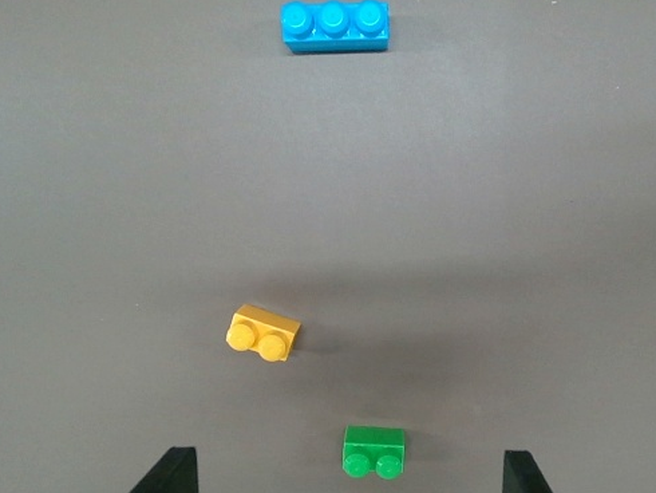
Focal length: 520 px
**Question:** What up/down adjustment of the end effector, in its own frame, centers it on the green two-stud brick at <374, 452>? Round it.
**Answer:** The gripper should go 6 in down.

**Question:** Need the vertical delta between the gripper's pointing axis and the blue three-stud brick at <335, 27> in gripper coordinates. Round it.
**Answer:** Jog 10 in up.

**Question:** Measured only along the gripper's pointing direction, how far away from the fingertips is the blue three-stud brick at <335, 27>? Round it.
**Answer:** Approximately 12 in.

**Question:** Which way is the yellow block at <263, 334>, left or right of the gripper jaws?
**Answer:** That's left.

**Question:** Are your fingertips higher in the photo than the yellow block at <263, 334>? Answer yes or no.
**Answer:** No.

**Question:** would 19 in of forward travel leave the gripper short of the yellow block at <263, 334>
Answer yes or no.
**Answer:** no

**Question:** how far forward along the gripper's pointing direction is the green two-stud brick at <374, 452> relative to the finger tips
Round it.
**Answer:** 14 in ahead.

